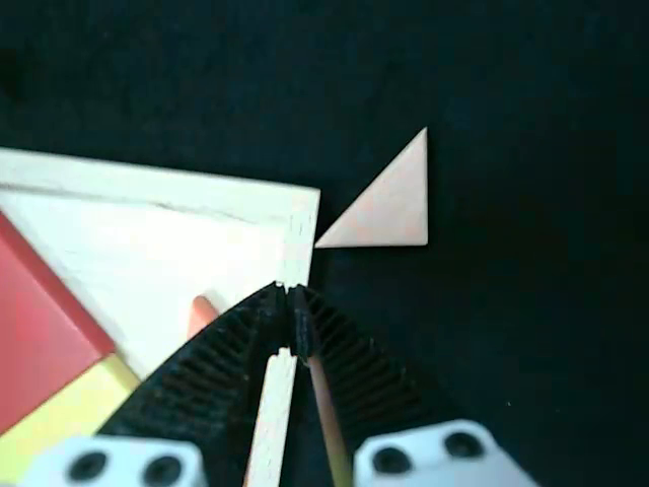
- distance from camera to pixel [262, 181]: 14.7cm
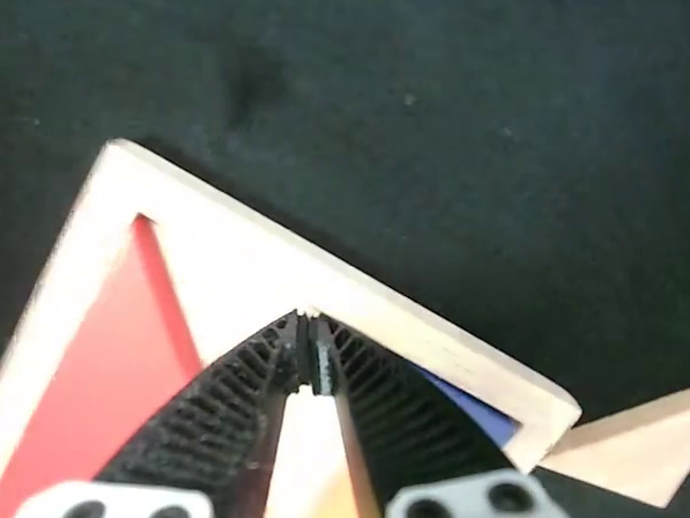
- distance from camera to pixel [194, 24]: 10.3cm
